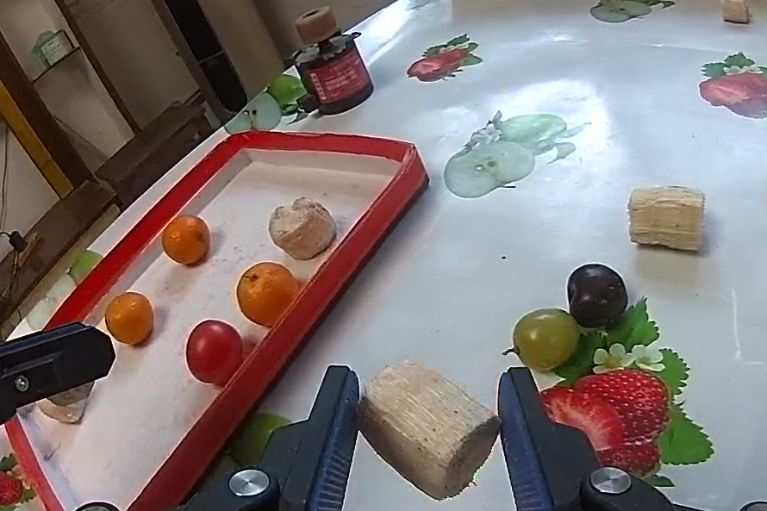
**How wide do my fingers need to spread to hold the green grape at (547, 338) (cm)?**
2.7 cm

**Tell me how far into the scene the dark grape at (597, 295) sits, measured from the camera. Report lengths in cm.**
21.2 cm

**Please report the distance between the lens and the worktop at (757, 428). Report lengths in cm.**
16.5 cm

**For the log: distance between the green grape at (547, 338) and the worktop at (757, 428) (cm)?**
9.4 cm

